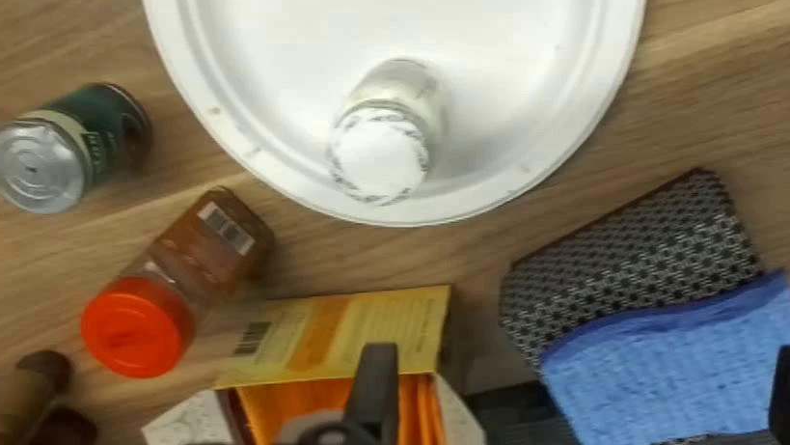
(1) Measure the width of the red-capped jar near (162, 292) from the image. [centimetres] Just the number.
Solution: 3.8
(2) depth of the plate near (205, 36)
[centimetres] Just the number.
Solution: 32.4
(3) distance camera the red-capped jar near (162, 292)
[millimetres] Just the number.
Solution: 297
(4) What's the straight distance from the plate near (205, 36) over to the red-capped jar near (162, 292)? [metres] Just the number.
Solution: 0.120
